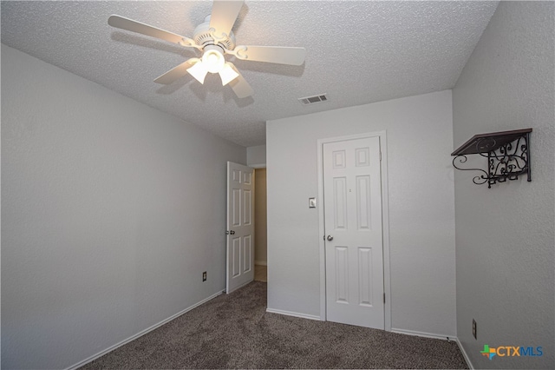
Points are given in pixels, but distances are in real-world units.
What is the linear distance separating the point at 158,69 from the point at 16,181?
1284 millimetres

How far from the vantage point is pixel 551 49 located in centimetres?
101

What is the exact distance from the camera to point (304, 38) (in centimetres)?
170

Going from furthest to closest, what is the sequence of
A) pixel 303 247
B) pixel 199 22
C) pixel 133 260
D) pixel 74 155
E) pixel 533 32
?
1. pixel 303 247
2. pixel 133 260
3. pixel 74 155
4. pixel 199 22
5. pixel 533 32

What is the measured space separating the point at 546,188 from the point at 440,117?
1.67m

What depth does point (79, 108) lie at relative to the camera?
86.2 inches

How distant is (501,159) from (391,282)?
1.66 m

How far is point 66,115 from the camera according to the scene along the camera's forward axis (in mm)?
2098

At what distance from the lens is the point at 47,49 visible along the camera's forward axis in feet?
5.97

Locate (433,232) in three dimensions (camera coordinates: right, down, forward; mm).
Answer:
(1509, 458, 2479)

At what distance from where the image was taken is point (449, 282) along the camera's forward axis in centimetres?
241

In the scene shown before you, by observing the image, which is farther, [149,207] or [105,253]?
[149,207]

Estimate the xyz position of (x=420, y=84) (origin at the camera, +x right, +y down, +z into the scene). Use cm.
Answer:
(133, -93, 238)

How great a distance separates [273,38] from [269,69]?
1.39 feet

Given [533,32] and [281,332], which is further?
[281,332]

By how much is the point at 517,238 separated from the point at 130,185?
3.02 meters

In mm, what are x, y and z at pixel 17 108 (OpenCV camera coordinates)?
(-1841, -544, 1812)

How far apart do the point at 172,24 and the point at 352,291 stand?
2870 millimetres

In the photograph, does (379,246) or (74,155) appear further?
(379,246)

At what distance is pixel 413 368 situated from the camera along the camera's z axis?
6.68ft

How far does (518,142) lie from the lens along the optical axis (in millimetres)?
1259

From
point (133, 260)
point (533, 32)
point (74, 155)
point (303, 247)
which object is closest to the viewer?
point (533, 32)

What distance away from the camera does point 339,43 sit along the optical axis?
1.76m
